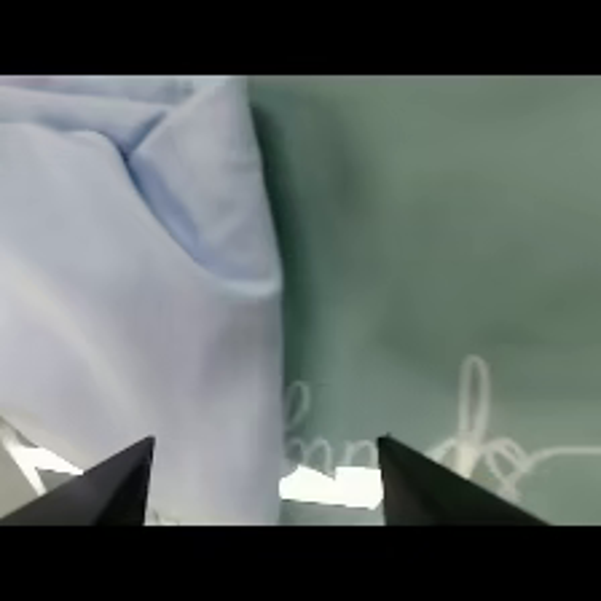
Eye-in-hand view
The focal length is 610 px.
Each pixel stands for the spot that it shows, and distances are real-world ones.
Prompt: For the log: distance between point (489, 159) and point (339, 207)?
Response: ~4.3 cm.

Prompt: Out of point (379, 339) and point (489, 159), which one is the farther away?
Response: Point (379, 339).

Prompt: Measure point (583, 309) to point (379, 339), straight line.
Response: ~5.5 cm.

